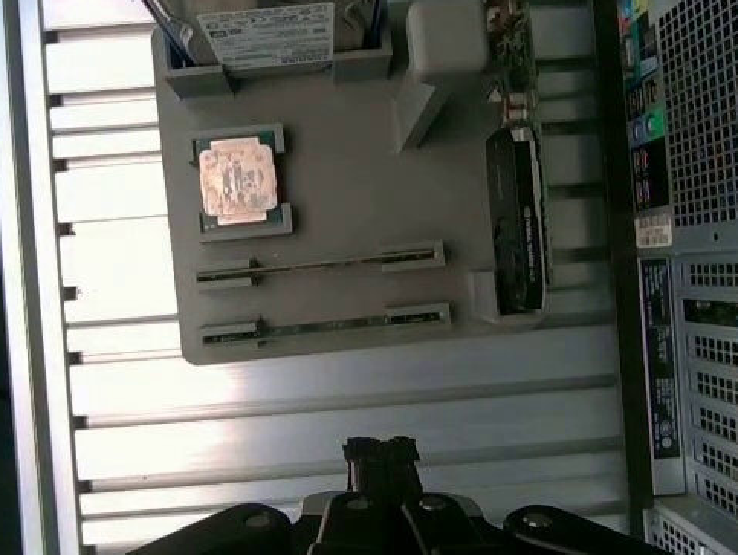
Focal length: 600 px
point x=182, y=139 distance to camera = 36 centimeters.
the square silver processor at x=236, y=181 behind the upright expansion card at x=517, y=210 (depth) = 5 centimeters.
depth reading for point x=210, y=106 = 36 centimeters.
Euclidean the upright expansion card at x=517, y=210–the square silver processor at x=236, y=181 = 16 centimeters.
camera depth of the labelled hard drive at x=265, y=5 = 26 centimeters.
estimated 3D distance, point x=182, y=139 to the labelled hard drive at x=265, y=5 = 12 centimeters.
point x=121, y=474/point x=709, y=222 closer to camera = Point x=709, y=222.
